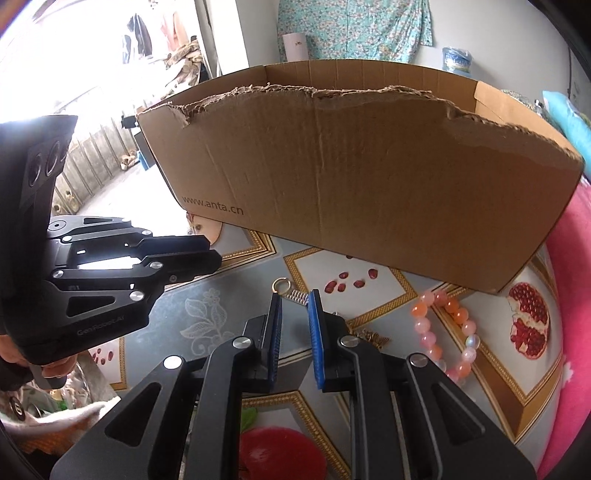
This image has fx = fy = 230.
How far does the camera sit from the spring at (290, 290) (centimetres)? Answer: about 14.4 cm
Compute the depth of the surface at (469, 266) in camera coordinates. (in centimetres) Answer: about 10.8 cm
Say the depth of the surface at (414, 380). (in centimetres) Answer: about 5.6 cm
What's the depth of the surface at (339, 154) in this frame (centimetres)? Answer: about 9.8 cm
